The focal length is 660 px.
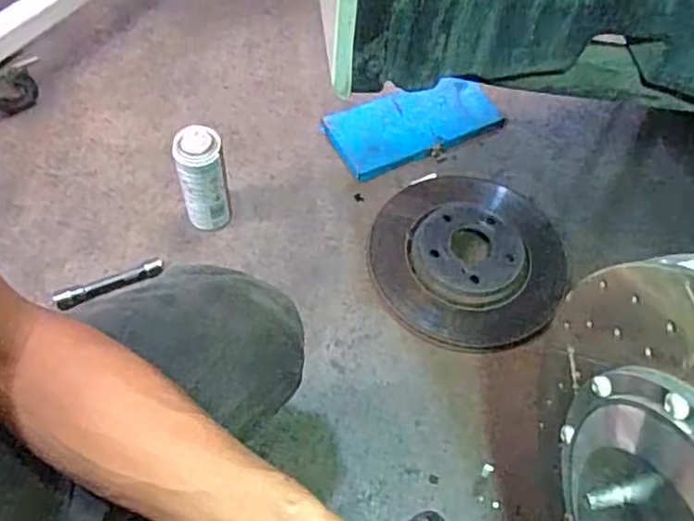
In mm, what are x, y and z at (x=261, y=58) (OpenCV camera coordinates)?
(-154, -365, 1197)

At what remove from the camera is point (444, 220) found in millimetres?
981

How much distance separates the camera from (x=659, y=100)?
0.669 m

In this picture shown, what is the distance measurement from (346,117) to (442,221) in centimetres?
26.0

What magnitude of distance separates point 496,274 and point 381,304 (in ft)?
0.552

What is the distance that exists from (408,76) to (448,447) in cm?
48.2

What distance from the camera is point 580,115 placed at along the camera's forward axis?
45.83 inches

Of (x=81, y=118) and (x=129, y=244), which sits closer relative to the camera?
(x=129, y=244)

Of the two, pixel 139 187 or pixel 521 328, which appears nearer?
pixel 521 328

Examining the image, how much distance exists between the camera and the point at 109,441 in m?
0.399

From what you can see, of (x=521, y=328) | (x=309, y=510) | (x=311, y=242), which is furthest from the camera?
(x=311, y=242)

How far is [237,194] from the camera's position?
1038 millimetres

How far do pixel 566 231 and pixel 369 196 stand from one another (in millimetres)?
317

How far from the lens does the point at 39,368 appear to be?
1.342 ft

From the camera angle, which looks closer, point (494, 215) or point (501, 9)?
point (501, 9)

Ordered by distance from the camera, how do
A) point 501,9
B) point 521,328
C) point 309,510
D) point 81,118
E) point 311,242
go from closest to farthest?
point 309,510
point 501,9
point 521,328
point 311,242
point 81,118

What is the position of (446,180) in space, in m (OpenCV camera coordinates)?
(0.157, -0.125, 1.038)

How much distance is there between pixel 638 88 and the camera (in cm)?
65.8

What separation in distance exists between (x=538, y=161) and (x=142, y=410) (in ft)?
2.888

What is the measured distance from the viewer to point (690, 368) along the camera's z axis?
341 mm

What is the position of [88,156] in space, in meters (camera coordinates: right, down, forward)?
(-0.411, -0.165, 1.058)

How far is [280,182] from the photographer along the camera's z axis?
1051 mm

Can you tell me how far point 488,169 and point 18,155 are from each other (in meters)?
0.761
